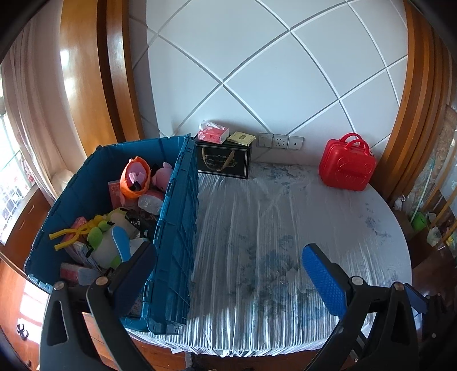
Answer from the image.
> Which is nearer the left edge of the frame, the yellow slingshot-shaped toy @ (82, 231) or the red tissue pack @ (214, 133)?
the yellow slingshot-shaped toy
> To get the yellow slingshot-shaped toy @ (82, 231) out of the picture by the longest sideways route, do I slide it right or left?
right
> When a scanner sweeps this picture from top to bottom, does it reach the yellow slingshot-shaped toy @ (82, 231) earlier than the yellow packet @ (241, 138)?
no
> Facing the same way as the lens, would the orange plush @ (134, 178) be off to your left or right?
left
